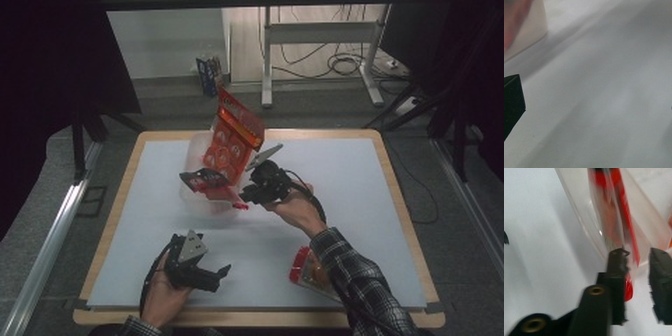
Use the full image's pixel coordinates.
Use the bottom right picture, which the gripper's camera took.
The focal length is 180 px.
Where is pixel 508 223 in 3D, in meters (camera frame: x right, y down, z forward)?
(-0.108, -0.040, 0.269)

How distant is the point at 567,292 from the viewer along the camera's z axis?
0.671ft

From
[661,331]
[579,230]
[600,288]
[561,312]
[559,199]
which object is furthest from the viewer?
[559,199]

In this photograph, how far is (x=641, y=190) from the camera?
0.775ft

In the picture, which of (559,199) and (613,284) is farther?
(559,199)

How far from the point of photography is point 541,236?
9.68 inches

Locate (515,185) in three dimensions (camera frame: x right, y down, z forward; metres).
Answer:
(-0.111, -0.105, 0.301)

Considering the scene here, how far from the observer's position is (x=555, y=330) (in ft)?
0.21

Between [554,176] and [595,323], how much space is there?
28.1cm

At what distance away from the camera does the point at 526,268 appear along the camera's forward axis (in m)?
0.23

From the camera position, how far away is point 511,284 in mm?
226

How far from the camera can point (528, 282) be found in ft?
0.73

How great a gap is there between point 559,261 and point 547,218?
0.231 ft

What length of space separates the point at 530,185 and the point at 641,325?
0.854 feet

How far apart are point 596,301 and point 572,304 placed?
137 millimetres

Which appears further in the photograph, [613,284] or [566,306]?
[566,306]

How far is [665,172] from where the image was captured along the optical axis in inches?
9.67
